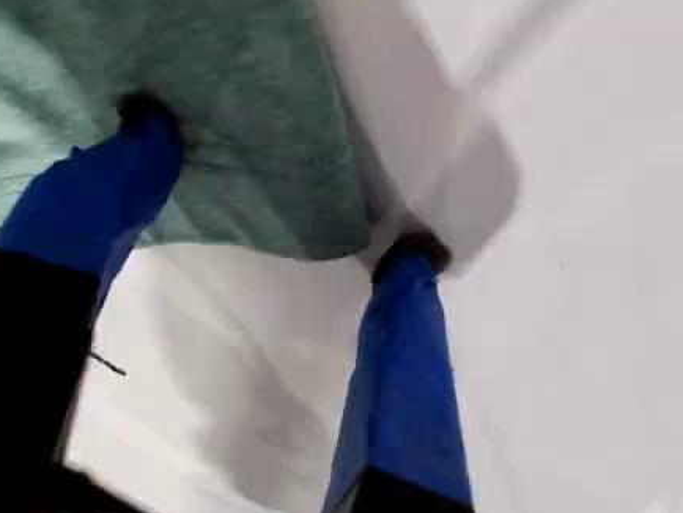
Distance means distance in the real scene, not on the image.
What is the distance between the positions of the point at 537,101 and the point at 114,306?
13.7cm

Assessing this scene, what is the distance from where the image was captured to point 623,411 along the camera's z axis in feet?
0.673

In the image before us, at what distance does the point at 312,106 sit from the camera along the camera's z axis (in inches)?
6.29

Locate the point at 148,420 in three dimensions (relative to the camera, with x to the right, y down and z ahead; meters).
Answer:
(-0.066, 0.057, 0.267)

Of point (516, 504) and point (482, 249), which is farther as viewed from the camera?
point (516, 504)

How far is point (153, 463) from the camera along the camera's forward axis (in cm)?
28.6

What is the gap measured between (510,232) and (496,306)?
24mm

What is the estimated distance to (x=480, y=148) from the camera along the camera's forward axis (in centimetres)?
16.1

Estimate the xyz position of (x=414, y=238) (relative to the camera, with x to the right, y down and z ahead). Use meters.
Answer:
(0.017, -0.004, 0.180)

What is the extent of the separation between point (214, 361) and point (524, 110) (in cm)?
12.6

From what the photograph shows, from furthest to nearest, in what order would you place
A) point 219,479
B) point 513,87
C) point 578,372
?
1. point 219,479
2. point 578,372
3. point 513,87

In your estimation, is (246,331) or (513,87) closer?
(513,87)

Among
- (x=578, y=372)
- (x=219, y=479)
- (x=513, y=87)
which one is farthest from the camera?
(x=219, y=479)

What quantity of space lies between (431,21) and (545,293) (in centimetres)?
7.2

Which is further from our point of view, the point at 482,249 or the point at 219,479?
the point at 219,479

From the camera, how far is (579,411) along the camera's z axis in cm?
20.9

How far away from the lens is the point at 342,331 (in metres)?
0.211

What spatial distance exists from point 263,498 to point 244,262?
11.9cm

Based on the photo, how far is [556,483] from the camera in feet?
0.767

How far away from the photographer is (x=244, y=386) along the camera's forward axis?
24.0 centimetres

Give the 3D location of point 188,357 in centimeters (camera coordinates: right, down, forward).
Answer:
(-4.7, 3.1, 23.7)

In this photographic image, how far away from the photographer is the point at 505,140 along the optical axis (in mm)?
159
